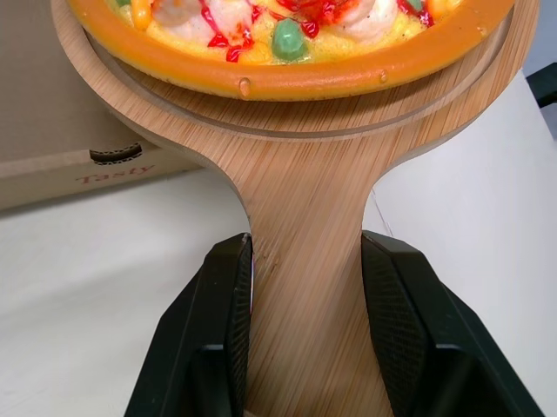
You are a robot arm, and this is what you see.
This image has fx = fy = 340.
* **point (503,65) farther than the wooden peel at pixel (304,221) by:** 2.4 centimetres
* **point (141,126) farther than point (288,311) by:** 2.4 centimetres
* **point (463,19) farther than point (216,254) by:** 2.5 centimetres
